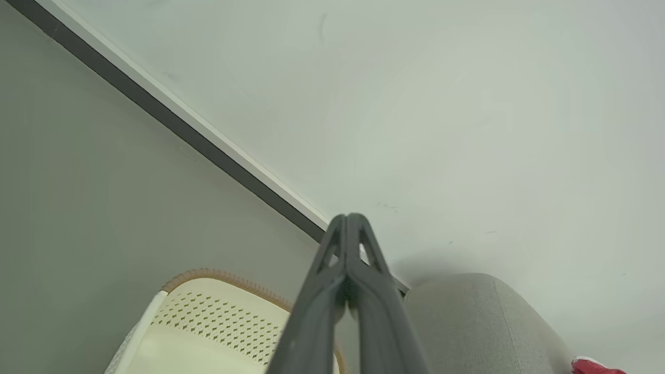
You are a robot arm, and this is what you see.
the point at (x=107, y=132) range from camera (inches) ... 20.8
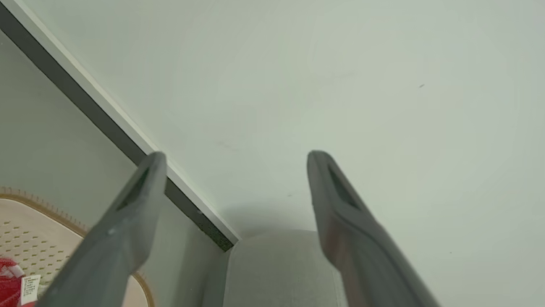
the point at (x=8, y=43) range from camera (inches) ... 20.6
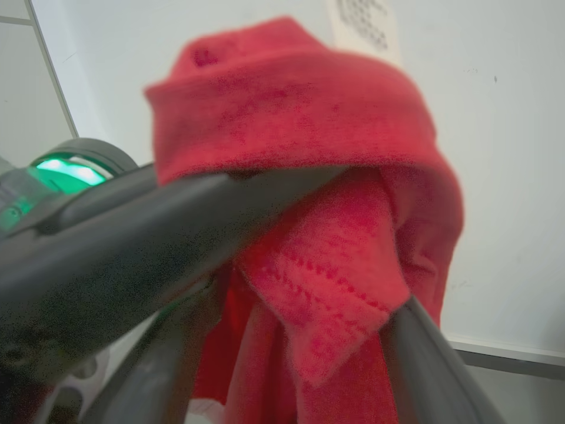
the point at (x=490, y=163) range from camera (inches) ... 17.5
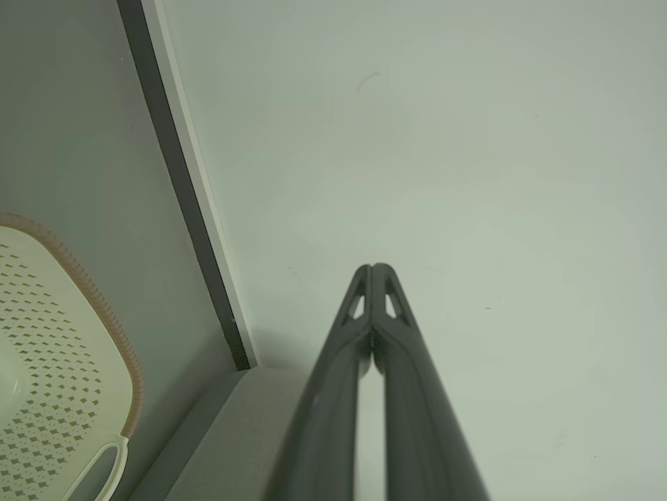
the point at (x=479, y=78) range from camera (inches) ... 15.7
